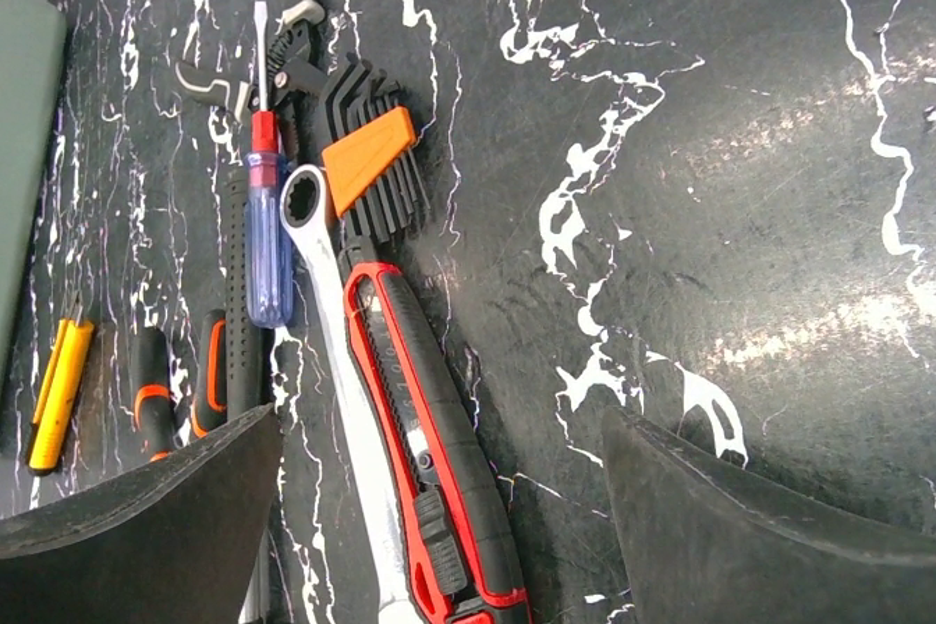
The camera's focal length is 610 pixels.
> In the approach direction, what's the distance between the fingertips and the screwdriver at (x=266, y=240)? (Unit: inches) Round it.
Still 5 inches.
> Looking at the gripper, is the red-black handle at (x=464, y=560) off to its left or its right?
I'd say right.
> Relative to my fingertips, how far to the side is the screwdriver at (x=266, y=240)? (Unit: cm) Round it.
It comes to 7 centimeters left.
